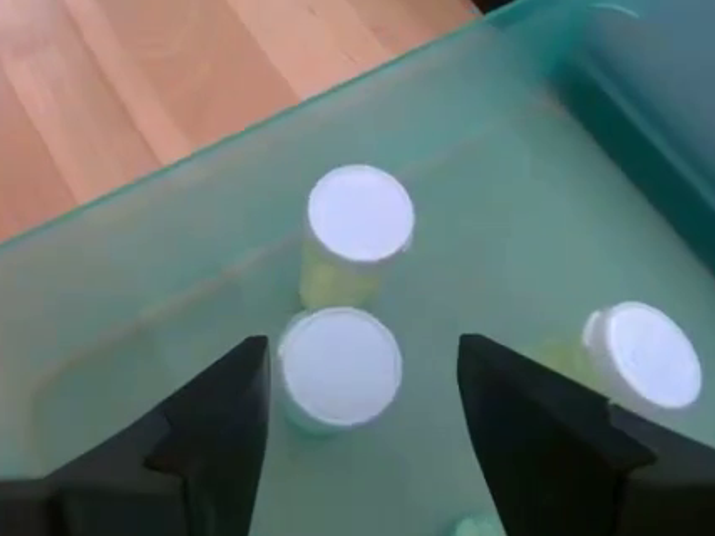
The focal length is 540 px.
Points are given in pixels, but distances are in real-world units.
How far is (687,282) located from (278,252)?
152 millimetres

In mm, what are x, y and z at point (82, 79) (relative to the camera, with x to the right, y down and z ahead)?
(-106, -73, 202)

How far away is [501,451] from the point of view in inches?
3.70

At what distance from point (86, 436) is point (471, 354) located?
0.401 feet

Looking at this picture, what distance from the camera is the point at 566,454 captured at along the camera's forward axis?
74 millimetres

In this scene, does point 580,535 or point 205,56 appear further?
point 205,56

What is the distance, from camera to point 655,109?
0.202 meters

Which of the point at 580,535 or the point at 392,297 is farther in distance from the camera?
the point at 392,297

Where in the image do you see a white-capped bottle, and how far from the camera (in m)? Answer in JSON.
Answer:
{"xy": [340, 367], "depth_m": 0.114}

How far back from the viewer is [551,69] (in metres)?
0.216

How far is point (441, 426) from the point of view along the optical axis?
17.2 centimetres

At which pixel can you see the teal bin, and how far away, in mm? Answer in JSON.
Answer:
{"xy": [660, 156], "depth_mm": 209}

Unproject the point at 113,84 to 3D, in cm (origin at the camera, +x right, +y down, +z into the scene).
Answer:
(-9.5, -7.1, 20.2)

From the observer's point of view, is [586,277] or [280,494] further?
[586,277]

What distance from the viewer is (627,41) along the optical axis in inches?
7.76

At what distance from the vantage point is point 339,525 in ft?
0.518

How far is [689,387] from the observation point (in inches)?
4.85

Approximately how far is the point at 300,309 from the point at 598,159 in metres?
0.135

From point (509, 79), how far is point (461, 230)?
0.061 m
